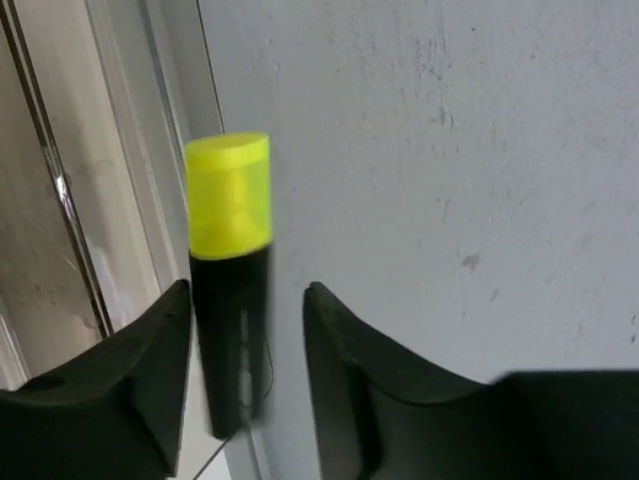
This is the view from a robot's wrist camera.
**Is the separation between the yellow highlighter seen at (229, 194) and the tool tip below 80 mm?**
yes

